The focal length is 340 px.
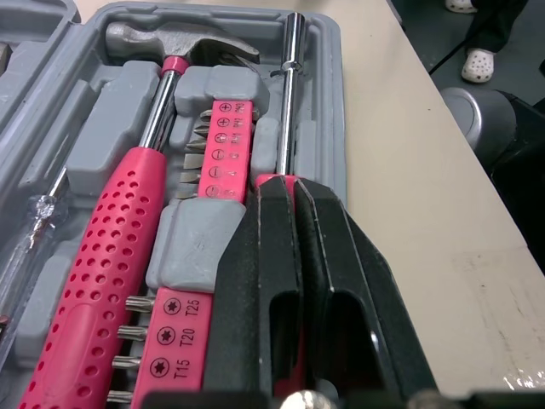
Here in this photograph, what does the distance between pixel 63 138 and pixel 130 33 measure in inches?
2.56

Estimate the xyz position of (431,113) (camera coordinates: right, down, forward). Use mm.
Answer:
(70, -40, 147)

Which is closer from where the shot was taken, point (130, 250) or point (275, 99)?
point (130, 250)

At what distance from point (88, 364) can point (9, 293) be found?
0.04m

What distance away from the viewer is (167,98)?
13.9 centimetres

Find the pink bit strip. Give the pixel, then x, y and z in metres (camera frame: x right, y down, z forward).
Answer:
[228, 145], at (-0.015, -0.021, 0.116)

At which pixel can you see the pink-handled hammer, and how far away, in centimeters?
(101, 248), 9.5 centimeters

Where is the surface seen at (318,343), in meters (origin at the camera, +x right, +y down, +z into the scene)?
(0.009, 0.027, 0.064)

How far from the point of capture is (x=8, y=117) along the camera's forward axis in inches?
4.93

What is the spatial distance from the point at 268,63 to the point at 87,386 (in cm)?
14.6

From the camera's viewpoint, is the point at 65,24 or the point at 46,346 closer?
the point at 46,346

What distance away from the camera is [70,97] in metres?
0.14

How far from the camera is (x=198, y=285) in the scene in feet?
0.29

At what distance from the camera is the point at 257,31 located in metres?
0.17

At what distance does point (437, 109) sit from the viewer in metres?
0.15

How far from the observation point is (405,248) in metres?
0.11

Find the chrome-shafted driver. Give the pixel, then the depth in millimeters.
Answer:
(288,95), 132 millimeters

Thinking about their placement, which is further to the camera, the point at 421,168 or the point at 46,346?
the point at 421,168

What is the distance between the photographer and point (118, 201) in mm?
104
